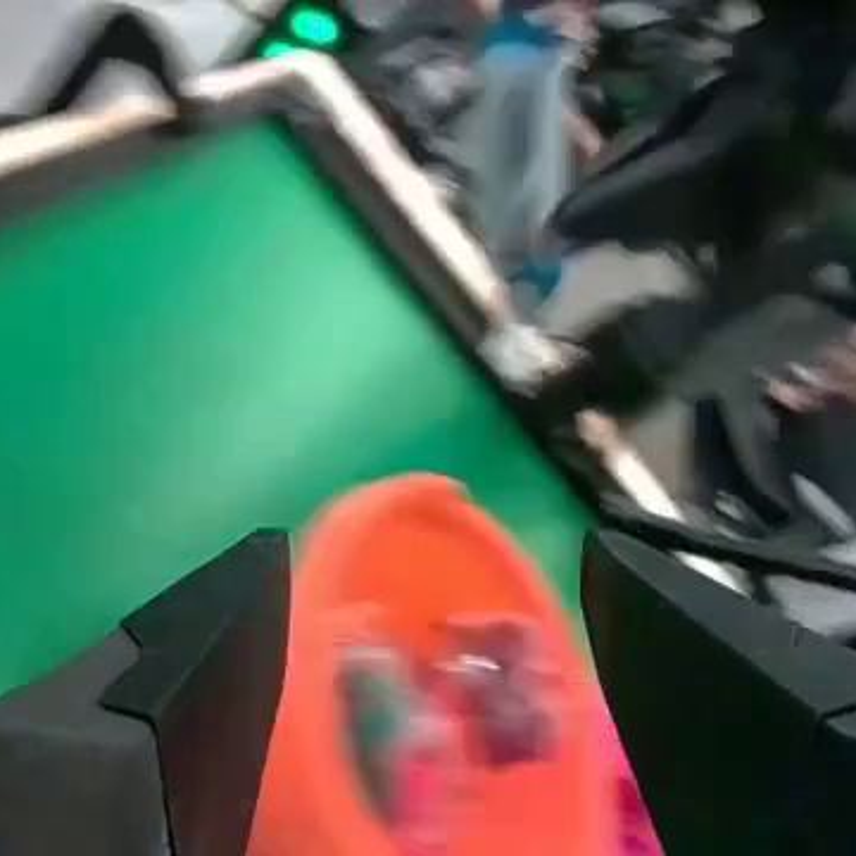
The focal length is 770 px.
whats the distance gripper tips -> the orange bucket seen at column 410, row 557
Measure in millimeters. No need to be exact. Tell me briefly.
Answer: The gap is 229 mm.
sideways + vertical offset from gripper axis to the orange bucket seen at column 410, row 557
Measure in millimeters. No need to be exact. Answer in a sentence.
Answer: It's 4 mm right and 109 mm down in the gripper's frame.
